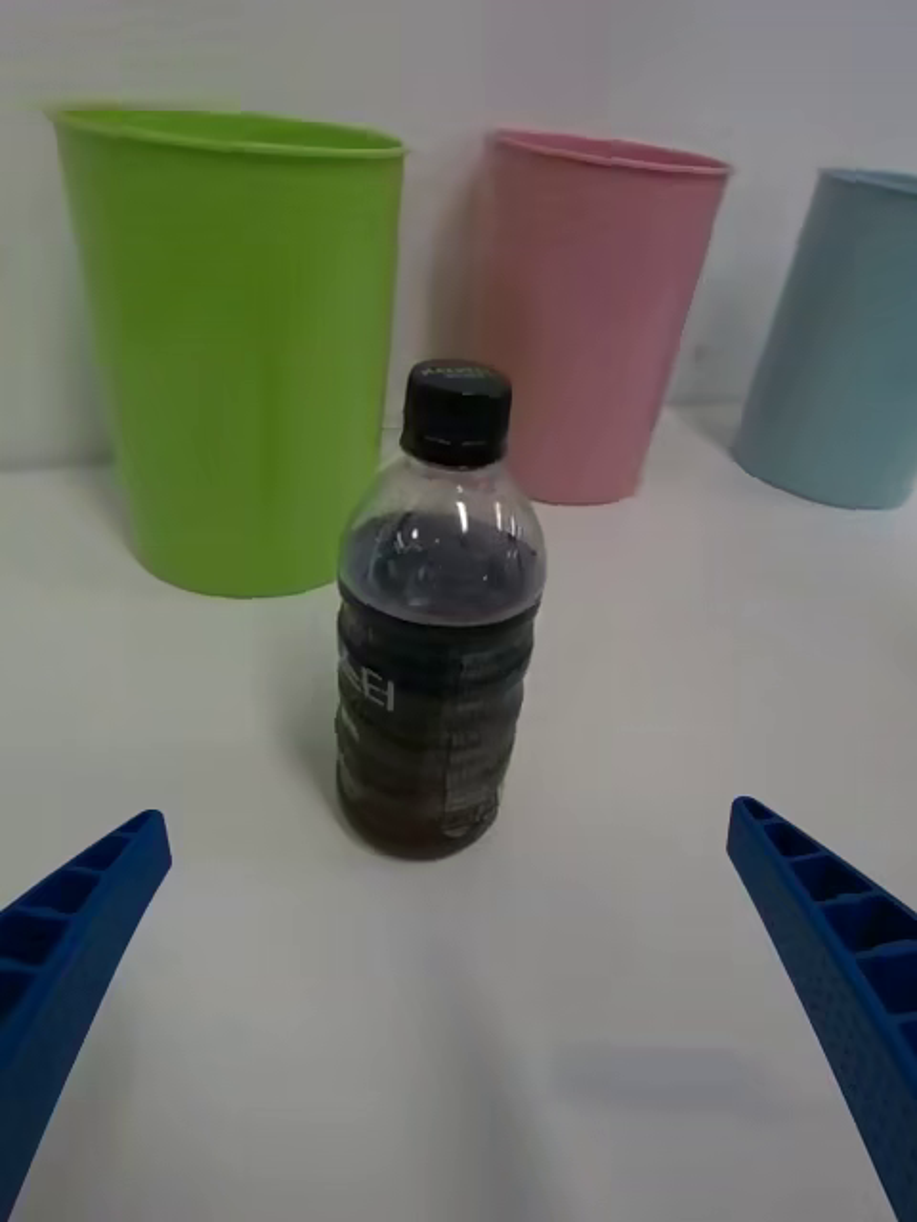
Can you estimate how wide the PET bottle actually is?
64 millimetres

